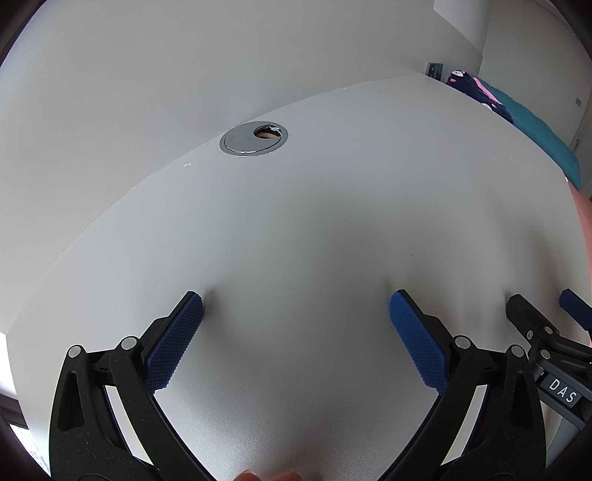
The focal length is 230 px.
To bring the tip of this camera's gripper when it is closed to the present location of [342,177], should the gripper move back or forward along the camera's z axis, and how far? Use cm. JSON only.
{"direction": "forward", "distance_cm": 4.2}

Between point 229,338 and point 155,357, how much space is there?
4.8 centimetres

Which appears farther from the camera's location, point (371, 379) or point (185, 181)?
point (185, 181)

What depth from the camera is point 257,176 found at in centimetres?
17.4

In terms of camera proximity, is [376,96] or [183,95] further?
[376,96]

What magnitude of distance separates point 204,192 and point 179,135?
7.5 cm

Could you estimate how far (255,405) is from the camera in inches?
3.40

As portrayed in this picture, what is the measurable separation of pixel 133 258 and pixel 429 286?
19.8 centimetres

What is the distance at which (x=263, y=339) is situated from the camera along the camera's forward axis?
106 mm

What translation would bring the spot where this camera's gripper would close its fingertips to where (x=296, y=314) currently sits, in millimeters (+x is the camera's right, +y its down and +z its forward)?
(0, 5, -17)

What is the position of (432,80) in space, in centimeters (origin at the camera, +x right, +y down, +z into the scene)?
(35.8, -41.2, 41.4)

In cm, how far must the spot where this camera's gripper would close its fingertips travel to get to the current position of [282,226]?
4.6

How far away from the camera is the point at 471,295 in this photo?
114 millimetres

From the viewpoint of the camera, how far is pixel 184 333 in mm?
87

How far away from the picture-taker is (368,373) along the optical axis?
0.312 feet

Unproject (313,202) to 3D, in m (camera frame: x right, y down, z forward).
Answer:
(0.012, -0.024, 0.157)

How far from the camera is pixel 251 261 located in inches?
5.20

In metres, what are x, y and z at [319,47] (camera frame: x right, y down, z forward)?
(0.029, -0.244, 0.217)

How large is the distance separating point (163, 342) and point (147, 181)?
0.553 ft

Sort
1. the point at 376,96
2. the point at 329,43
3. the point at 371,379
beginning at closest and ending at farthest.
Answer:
1. the point at 371,379
2. the point at 329,43
3. the point at 376,96

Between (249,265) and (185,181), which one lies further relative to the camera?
(185,181)

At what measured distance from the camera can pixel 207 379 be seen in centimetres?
9.3

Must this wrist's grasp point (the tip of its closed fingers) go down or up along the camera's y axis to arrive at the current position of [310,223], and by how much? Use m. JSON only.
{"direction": "up", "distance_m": 0.044}

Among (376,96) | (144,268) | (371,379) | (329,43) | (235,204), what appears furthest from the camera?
(376,96)

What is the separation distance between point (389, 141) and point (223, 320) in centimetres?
21.7

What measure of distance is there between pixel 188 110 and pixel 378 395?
10.07 inches

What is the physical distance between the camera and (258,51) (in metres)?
0.175
